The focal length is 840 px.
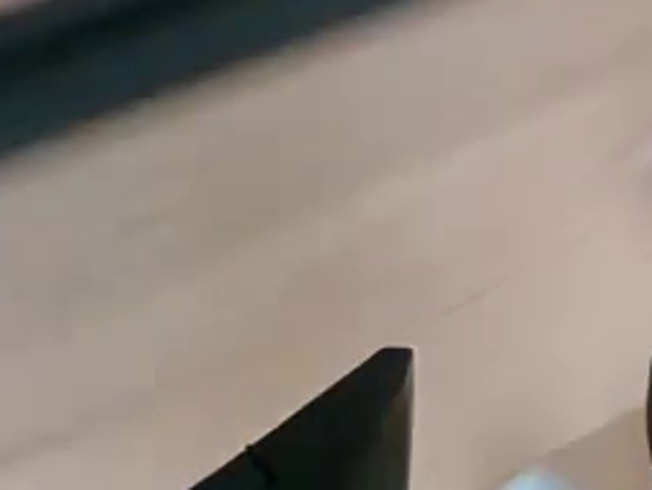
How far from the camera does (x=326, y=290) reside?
16.8 cm

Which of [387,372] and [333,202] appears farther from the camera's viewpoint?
[333,202]

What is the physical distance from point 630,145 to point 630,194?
0.011m

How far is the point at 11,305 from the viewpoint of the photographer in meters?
0.163

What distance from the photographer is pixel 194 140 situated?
0.164m

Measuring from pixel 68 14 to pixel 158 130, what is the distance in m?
0.025

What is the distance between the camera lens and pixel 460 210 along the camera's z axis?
17.0 cm

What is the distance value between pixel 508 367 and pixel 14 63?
110mm

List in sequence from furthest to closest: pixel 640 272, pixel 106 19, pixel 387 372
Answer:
1. pixel 640 272
2. pixel 106 19
3. pixel 387 372

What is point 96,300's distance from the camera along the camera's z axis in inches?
6.48

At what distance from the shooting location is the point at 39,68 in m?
0.153

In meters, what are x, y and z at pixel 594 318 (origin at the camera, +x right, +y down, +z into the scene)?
(0.058, 0.016, 0.174)

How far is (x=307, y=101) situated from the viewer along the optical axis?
0.544 ft

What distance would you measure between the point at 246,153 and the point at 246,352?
39 mm

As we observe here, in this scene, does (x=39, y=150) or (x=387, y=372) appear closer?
(x=387, y=372)

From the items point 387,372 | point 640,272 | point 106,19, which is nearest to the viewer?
point 387,372

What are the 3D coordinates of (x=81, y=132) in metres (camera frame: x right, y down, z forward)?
(-0.044, -0.021, 0.162)

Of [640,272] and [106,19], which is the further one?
[640,272]

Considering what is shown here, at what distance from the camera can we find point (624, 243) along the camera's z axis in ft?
0.568

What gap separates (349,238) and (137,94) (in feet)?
0.156

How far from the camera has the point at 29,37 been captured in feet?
0.501

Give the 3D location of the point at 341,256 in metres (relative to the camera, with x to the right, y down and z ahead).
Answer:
(0.004, 0.002, 0.168)

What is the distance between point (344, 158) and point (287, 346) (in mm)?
39
